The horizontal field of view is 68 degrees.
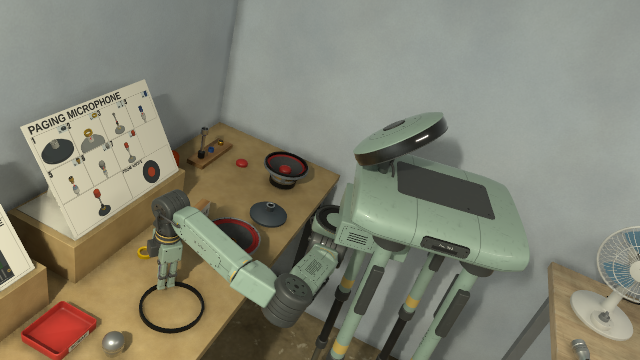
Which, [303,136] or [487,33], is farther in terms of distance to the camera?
[303,136]

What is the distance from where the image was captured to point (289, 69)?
1912 millimetres

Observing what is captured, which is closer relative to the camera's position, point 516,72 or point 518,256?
point 518,256

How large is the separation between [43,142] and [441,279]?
1.603 m

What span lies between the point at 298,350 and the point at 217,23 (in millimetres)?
1506

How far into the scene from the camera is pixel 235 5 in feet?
6.099

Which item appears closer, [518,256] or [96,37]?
[518,256]

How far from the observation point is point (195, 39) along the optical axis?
170.0 cm

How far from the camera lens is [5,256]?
103.8 centimetres

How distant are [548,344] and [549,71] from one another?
1165 millimetres

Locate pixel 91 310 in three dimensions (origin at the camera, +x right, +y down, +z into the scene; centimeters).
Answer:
(-57.2, 32.7, 119.7)

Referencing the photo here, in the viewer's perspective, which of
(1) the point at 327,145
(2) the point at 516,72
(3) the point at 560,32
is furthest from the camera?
(1) the point at 327,145

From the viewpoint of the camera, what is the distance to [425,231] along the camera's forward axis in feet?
3.747

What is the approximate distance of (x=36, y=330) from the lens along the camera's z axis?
3.651ft

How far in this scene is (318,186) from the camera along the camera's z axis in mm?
1918

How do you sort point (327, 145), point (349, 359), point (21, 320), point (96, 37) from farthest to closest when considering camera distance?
1. point (349, 359)
2. point (327, 145)
3. point (96, 37)
4. point (21, 320)

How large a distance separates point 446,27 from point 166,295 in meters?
1.231

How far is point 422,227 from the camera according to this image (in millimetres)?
1146

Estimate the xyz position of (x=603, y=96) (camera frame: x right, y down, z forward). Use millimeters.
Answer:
(914, -269, 1541)

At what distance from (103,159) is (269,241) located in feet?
1.868

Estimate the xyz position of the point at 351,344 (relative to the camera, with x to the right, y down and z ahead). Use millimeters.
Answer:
(157, 821, 2384)

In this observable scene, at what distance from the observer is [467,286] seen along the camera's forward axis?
4.112 ft

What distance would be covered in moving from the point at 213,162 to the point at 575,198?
53.08 inches
